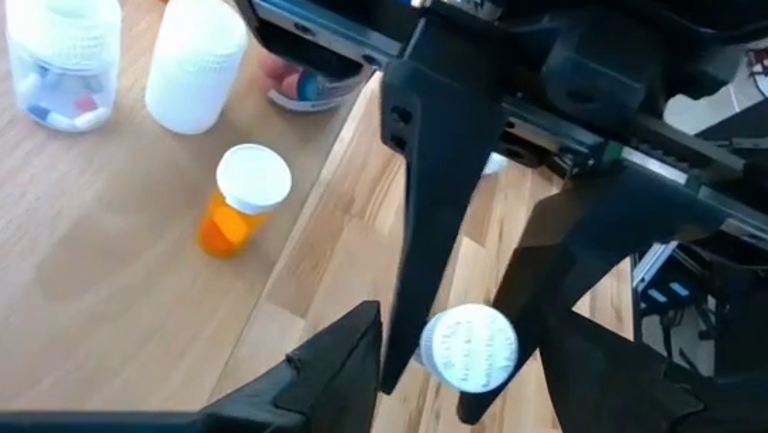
Query: You're trying to reach the white bottle at (192, 58). Move left or right?
Result: Left
Query: How big is the sideways gap from the hand to the pink-filled bottle at (305, 86), and which way?
Result: 7.7 centimeters to the left
Query: Break down the path from the hand to the small orange bottle at (234, 205) into its three gripper-frame parts.
Result: 8.2 centimeters to the left; 1.1 centimeters up; 6.8 centimeters forward
